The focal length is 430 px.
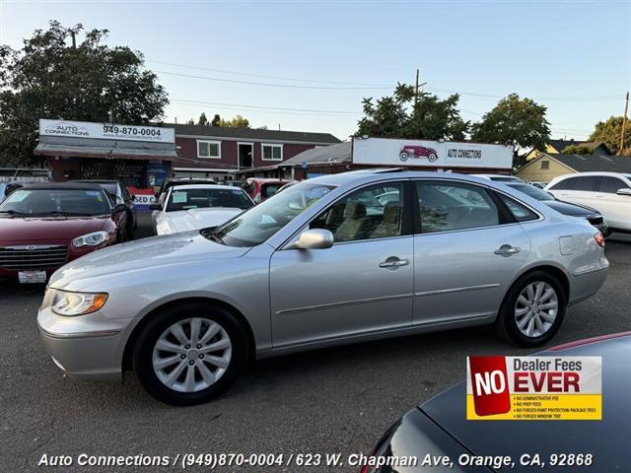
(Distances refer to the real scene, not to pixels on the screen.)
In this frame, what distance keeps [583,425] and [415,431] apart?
55 cm

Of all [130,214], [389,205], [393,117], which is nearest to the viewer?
[389,205]

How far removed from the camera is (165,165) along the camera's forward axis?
2303 cm

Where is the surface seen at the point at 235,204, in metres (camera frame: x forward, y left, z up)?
(8.22, 1.52, 0.61)

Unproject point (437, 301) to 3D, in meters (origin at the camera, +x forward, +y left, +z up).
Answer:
(3.61, -1.01, -0.54)

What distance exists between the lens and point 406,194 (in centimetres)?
368

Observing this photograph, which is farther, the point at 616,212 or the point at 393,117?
the point at 393,117

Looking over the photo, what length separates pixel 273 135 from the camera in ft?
136

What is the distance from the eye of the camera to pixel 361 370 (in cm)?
359

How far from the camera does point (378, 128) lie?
38.6 meters

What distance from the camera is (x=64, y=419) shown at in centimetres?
289

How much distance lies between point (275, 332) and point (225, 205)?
17.5 feet

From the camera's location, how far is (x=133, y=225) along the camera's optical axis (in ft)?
35.7

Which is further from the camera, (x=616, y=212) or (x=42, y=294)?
(x=616, y=212)

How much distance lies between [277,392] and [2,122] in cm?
3293

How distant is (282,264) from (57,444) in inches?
69.1

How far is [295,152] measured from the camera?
41375mm

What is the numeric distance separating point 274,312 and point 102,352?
1.16 metres

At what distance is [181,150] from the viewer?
1481 inches

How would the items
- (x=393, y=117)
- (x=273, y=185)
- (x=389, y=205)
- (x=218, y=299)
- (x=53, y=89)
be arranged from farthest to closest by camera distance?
1. (x=393, y=117)
2. (x=53, y=89)
3. (x=273, y=185)
4. (x=389, y=205)
5. (x=218, y=299)

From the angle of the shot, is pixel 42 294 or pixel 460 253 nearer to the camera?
pixel 460 253

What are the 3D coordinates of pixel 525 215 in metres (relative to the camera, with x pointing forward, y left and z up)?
(4.04, -1.95, 0.20)

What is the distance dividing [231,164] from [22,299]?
3432 centimetres
